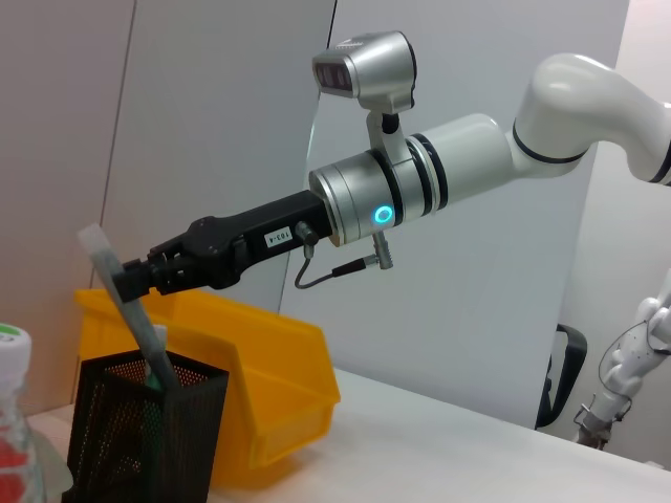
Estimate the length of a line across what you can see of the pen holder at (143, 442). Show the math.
True span ≈ 9.6 cm
Edge pixels: (74, 421), (216, 442)
Apparent span = √((216 - 74)² + (442 - 421)²) = 144 px
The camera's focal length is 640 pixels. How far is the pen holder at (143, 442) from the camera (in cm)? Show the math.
Distance from the camera = focal length × true span / apparent span = 640 × 9.6 / 144 = 42.7 cm
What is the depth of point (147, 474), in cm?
40.4
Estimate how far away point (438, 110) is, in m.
0.906
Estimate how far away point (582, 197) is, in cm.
85.6
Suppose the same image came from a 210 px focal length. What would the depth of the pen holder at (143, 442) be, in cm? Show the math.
Distance from the camera = focal length × true span / apparent span = 210 × 9.6 / 144 = 14.0 cm
